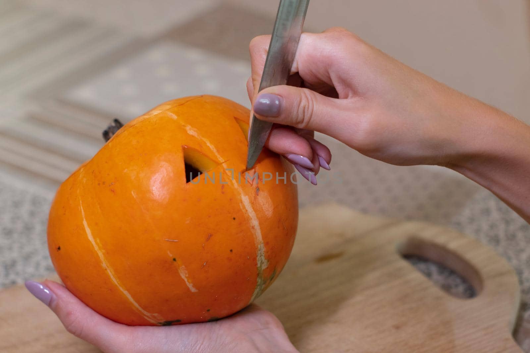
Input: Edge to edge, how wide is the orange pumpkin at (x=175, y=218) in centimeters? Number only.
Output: 14.7
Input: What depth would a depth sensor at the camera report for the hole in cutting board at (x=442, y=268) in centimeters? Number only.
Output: 69.6
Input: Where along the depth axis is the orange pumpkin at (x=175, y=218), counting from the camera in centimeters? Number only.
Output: 49.0
